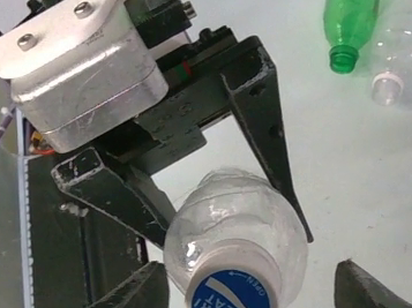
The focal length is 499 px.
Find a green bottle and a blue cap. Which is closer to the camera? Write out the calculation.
Green bottle: pixel (352, 2), depth ~ 53.8 cm
Blue cap: pixel (230, 307), depth ~ 15.3 cm
Comparison: 15.3 < 53.8
Closer to the camera: blue cap
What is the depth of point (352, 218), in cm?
48.6
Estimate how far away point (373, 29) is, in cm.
55.2
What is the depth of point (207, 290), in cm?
15.2
